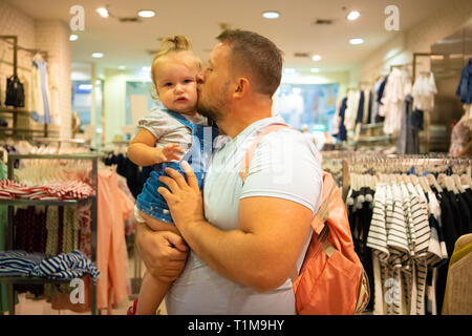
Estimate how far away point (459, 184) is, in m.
1.969
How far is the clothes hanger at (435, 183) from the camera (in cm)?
197.3
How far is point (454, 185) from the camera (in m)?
1.947
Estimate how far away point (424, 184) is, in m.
1.948
